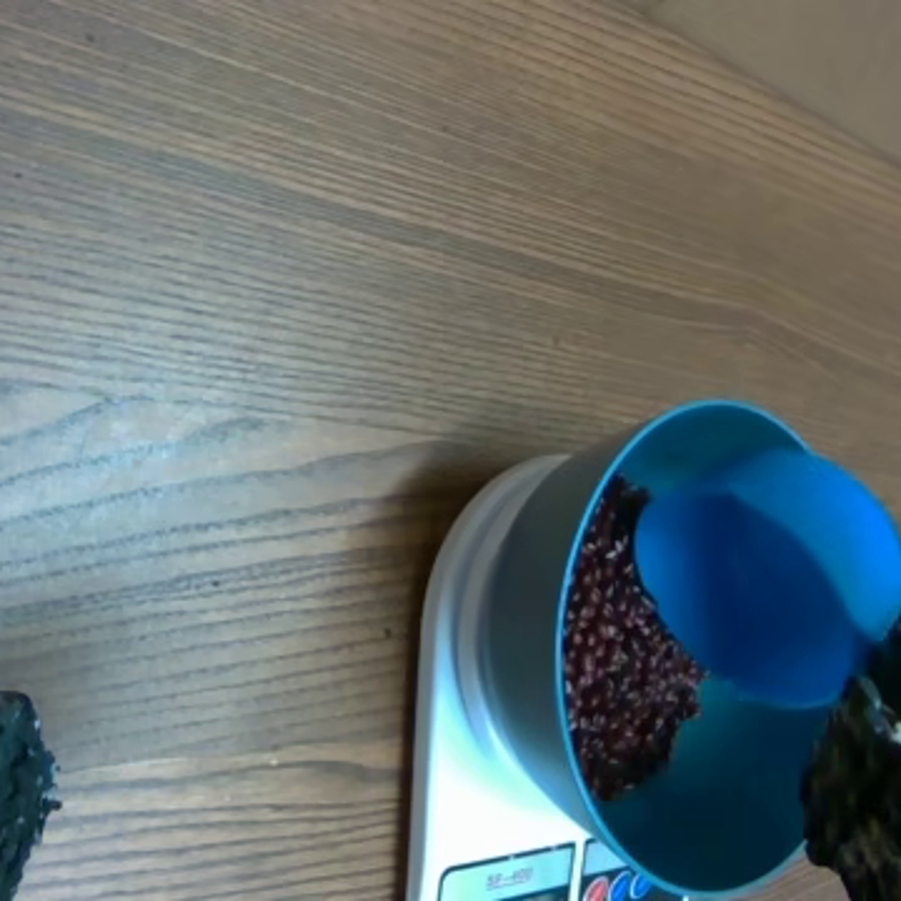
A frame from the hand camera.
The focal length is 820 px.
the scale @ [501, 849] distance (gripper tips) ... 25 cm
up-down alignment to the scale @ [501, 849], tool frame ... down by 21 cm
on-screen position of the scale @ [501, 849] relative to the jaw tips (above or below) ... below
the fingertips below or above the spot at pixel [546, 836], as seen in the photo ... above
